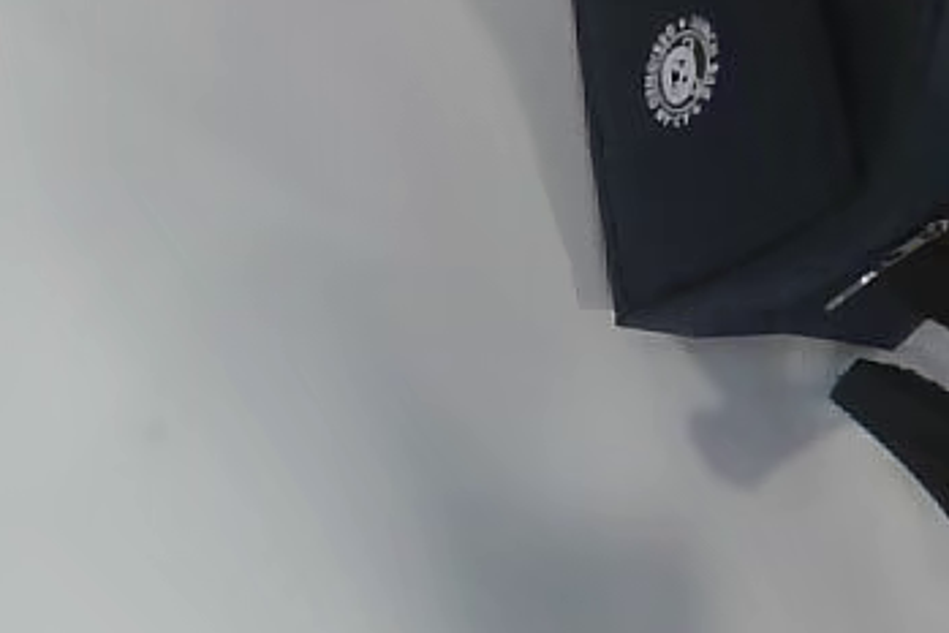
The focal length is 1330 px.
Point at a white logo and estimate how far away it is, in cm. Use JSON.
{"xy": [686, 50], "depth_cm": 38.9}
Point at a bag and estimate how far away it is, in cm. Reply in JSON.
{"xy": [874, 47], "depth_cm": 31.9}
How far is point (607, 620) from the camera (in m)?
0.457
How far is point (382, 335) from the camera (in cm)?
45.3
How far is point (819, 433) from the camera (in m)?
0.494
